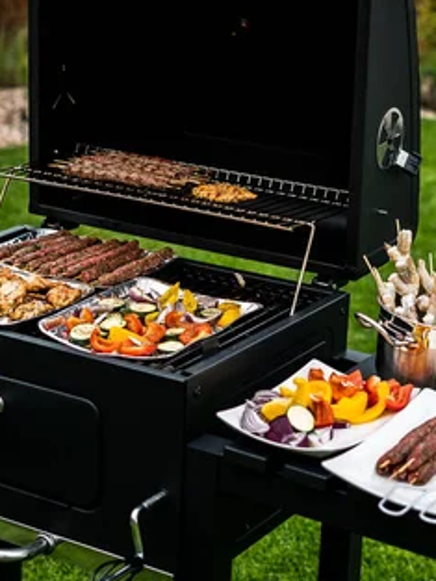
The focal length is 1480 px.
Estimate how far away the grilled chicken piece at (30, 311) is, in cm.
285.6
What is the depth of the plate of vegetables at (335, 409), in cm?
255.7
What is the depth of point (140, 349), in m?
2.64
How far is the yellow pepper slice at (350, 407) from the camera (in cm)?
256.8
